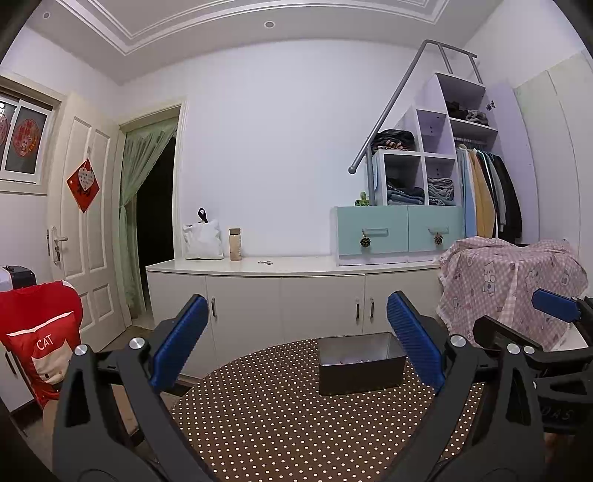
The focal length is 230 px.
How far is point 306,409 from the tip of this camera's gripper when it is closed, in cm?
27.5

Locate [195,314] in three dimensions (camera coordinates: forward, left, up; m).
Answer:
(0.096, 0.049, -0.041)

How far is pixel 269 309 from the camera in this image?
101.3cm

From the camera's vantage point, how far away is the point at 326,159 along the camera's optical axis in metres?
1.44

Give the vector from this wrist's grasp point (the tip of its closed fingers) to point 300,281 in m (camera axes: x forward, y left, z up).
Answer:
(0.873, -0.014, -0.198)

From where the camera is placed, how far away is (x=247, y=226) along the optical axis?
1.48 m

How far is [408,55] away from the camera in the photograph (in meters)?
1.38

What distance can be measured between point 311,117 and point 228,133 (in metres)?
0.60

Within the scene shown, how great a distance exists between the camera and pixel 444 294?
0.92 metres

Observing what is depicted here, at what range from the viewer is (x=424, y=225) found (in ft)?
3.46

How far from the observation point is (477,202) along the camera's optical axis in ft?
3.12

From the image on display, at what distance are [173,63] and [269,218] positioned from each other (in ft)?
6.05

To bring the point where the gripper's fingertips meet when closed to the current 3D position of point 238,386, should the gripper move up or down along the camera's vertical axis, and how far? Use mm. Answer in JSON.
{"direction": "down", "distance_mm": 239}

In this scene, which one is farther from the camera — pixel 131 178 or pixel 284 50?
pixel 131 178

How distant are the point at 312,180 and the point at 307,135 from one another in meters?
0.32

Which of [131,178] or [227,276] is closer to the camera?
[227,276]

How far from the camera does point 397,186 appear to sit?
118.0 centimetres

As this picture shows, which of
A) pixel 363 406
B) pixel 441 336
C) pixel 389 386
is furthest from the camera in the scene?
pixel 389 386

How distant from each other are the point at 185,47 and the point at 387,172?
7.288 ft

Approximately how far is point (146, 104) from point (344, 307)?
2303 mm

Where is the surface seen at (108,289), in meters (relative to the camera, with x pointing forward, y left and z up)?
(1.462, 1.674, -0.537)

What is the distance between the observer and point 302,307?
1.00m

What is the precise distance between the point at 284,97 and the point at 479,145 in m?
1.47

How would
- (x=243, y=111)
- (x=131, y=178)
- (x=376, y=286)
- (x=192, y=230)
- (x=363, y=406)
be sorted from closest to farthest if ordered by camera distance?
(x=363, y=406) < (x=376, y=286) < (x=192, y=230) < (x=243, y=111) < (x=131, y=178)

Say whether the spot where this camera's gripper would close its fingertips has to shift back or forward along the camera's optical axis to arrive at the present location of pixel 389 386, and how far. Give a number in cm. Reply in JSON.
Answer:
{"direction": "forward", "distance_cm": 16.4}

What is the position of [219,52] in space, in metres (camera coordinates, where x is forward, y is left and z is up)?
(1.506, 0.695, 1.575)

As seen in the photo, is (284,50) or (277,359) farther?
(284,50)
